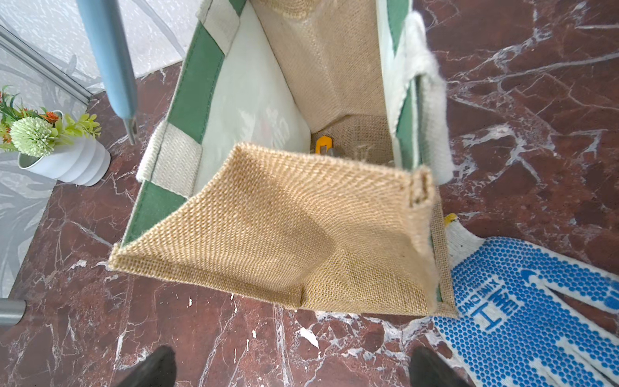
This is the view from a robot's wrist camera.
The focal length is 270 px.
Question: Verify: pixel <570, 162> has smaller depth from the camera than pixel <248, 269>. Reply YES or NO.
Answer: NO

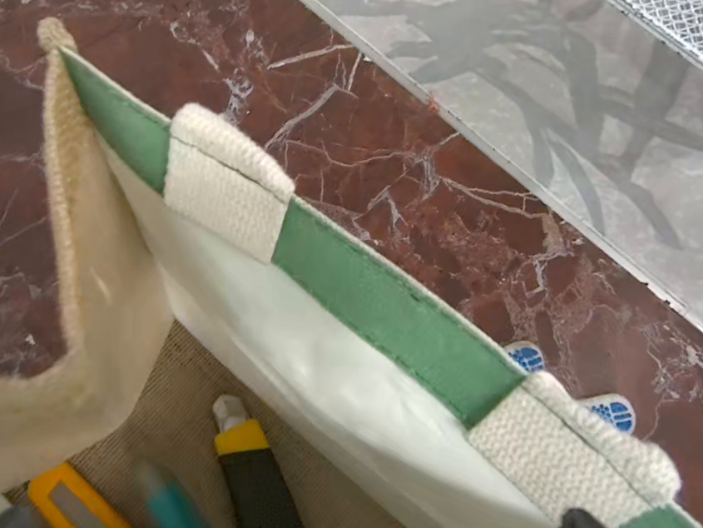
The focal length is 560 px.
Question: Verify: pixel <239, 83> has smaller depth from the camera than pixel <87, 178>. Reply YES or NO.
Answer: NO

